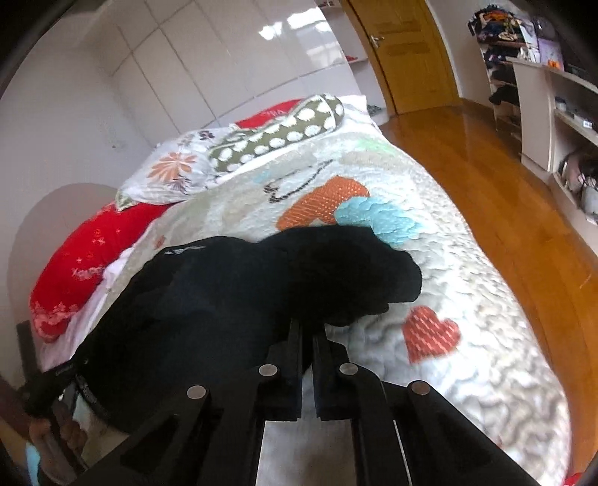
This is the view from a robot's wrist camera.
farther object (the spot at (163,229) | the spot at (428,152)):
The spot at (428,152)
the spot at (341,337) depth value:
6 in
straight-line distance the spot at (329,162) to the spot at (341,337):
12 in
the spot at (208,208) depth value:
18 in
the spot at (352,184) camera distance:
11 in
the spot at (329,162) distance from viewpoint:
14 in
